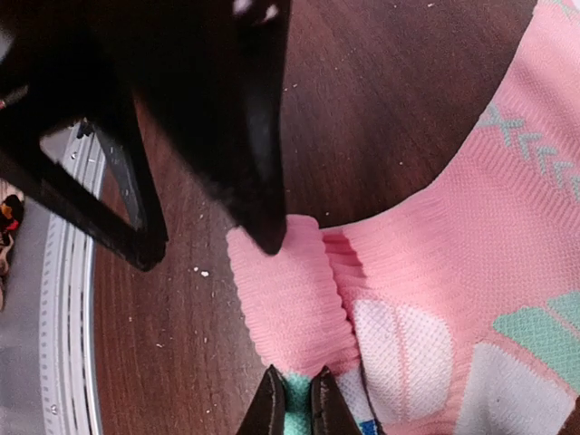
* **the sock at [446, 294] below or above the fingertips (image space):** Above.
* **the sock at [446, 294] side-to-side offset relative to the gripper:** 4.5 cm right.
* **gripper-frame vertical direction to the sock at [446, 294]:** Up.
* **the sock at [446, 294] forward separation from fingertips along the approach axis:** 0.6 cm.
